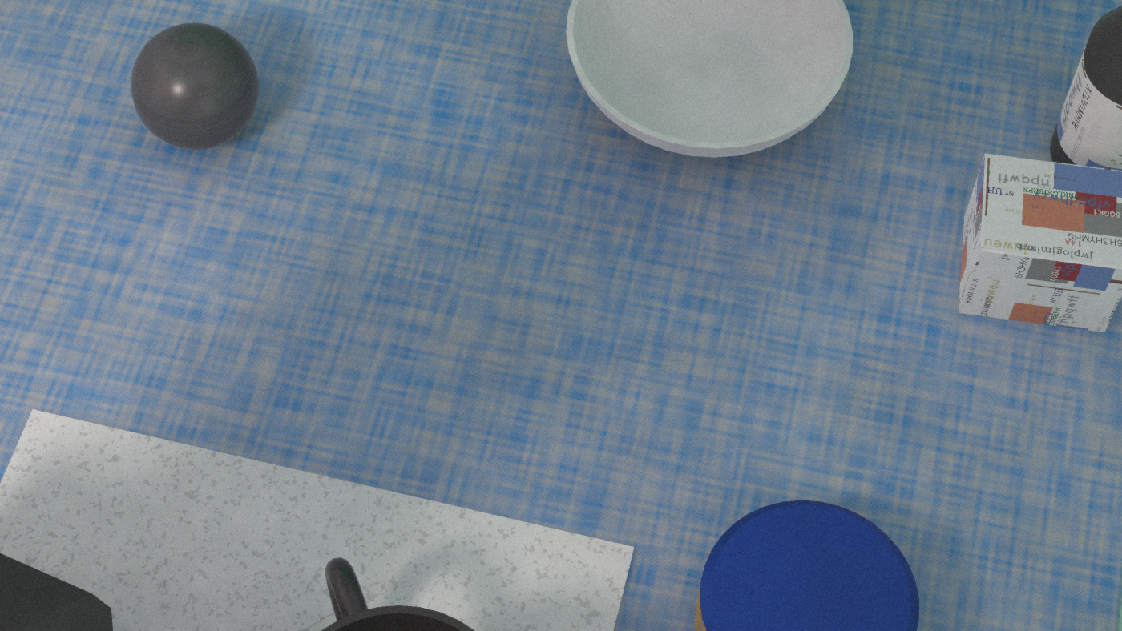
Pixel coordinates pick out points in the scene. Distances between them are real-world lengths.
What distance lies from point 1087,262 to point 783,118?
161mm

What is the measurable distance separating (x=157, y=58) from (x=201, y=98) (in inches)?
1.04

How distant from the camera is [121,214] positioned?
36.08 inches

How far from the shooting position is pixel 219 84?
2.935ft

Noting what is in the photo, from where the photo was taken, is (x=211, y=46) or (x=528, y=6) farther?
(x=528, y=6)

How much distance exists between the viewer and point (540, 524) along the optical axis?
84.0cm

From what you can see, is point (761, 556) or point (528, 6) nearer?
point (761, 556)

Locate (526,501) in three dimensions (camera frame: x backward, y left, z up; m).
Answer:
(-0.845, 0.014, -0.077)

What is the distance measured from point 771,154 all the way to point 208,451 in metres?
0.289

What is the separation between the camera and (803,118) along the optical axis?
90.7cm

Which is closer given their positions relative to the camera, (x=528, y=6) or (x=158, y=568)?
(x=158, y=568)

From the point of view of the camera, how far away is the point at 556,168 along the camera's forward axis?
933mm

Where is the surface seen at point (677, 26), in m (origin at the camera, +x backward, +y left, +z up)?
(-0.972, -0.055, 0.137)

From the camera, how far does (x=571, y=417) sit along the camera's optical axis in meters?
0.866

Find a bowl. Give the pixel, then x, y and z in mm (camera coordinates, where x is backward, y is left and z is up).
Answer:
(711,68), at (-960, -70, 116)

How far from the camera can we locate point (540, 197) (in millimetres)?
925

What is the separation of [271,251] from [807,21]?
27.2 centimetres

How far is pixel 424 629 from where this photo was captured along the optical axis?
0.738 m
